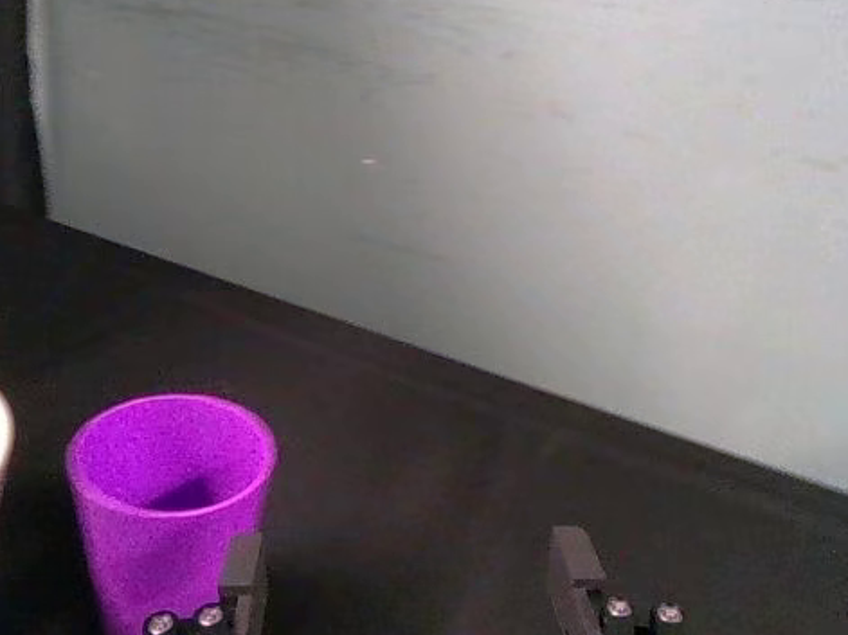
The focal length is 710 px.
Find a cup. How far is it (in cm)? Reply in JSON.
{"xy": [170, 472], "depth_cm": 26.6}
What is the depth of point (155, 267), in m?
0.544
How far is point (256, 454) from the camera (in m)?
0.245
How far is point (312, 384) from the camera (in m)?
0.431
